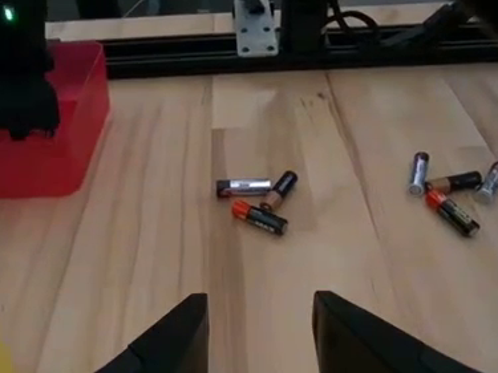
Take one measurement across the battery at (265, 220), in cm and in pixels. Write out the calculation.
Physical size ≈ 4.9 cm
Edges: (233, 206), (284, 228)
Apparent size = √((284 - 233)² + (228 - 206)²) = 56 px
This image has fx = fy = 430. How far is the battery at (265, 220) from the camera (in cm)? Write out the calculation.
Depth = focal length × physical size / apparent size = 430 × 4.9 / 56 = 37.6 cm
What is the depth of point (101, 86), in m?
0.464
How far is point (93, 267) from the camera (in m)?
0.349
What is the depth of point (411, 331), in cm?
29.9
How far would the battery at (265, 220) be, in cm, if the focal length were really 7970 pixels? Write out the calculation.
Depth = focal length × physical size / apparent size = 7970 × 4.9 / 56 = 697.4 cm
